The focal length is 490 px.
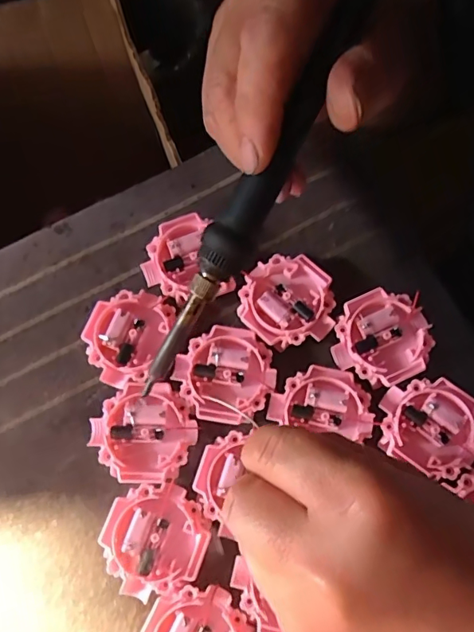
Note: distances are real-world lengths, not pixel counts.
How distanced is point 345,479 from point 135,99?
2.570 feet

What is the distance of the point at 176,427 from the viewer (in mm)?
255

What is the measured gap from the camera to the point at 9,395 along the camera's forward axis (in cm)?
27.6

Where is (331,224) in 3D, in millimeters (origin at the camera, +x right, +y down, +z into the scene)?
(59, -56, 304)

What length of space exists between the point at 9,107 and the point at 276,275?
0.599 metres

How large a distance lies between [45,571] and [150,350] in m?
0.127

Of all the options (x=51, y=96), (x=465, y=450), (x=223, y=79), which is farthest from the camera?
(x=51, y=96)

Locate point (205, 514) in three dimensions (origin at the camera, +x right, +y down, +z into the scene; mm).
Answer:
(-16, 102, 240)

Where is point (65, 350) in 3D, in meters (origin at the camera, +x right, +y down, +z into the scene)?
(-0.099, 0.021, 0.284)

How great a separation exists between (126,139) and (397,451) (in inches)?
30.12

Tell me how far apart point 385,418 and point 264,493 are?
0.377 ft

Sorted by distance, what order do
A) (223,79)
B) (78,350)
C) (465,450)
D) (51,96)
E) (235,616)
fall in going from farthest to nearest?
(51,96) → (78,350) → (465,450) → (235,616) → (223,79)

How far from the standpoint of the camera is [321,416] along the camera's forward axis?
254 millimetres

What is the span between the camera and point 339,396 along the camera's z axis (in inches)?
10.06

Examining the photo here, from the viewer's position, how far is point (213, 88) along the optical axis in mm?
205

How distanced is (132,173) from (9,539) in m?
0.782

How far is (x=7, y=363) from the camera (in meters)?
0.282

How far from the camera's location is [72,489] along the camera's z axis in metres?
0.259

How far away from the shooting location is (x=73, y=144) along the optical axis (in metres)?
0.817

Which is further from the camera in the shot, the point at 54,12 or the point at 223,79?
the point at 54,12

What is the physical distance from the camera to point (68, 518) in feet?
0.832

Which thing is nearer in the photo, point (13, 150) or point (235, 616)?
point (235, 616)
